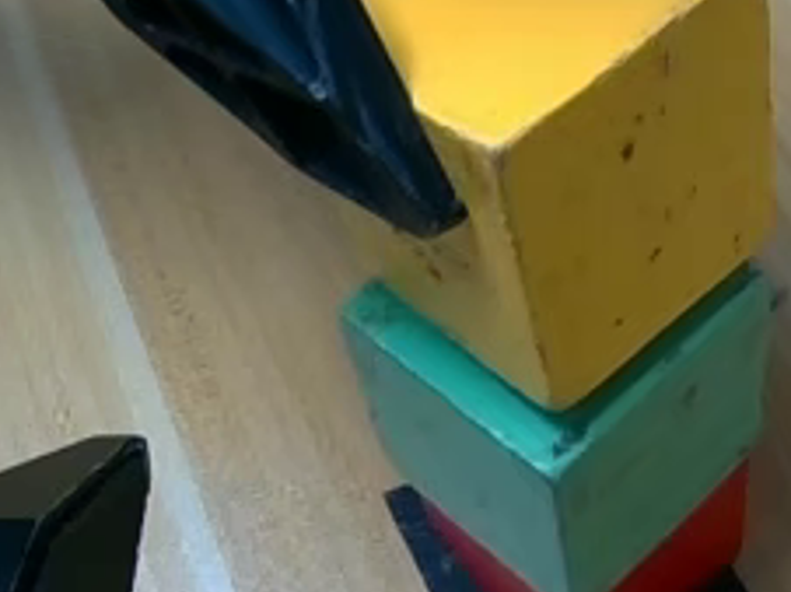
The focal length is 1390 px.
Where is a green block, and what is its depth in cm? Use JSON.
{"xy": [568, 492], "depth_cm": 17.1}
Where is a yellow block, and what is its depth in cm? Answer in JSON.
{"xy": [575, 29], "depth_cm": 14.6}
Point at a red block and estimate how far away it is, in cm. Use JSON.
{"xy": [701, 548], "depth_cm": 22.2}
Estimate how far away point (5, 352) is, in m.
0.286
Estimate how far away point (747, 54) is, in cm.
15.4
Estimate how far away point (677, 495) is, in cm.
19.5
